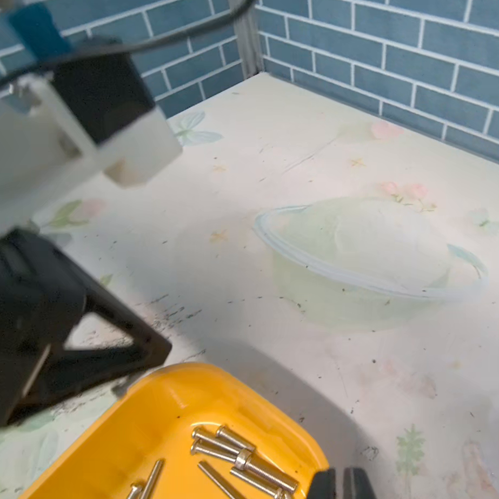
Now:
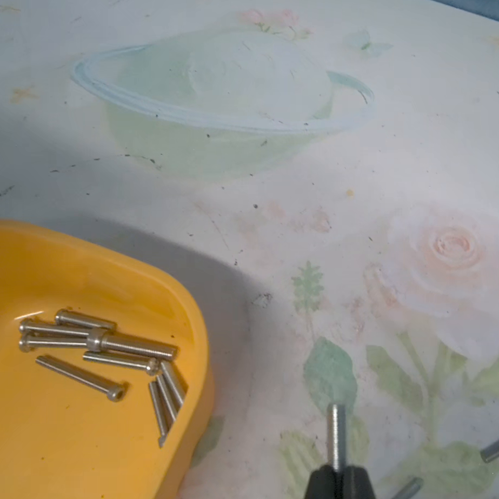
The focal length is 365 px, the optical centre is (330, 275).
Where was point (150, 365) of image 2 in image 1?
[277, 494]
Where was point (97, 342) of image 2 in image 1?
[242, 462]
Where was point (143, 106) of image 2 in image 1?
[297, 257]
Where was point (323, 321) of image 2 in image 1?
[420, 488]
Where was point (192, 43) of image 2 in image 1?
[338, 206]
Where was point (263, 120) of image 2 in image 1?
[388, 282]
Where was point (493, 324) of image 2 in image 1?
out of view
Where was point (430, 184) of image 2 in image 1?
out of view
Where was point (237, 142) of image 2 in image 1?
[364, 300]
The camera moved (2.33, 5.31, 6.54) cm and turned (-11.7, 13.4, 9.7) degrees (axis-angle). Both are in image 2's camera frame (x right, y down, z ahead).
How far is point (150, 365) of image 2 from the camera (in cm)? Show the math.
Match in image 1: (277, 494)
Lens distortion: small, but non-square pixels can throw off triangulation
Estimated depth ≈ 21.6 cm
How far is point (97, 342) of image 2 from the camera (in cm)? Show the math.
Match in image 1: (242, 462)
Lens distortion: small, but non-square pixels can throw off triangulation
Estimated depth ≈ 21.7 cm
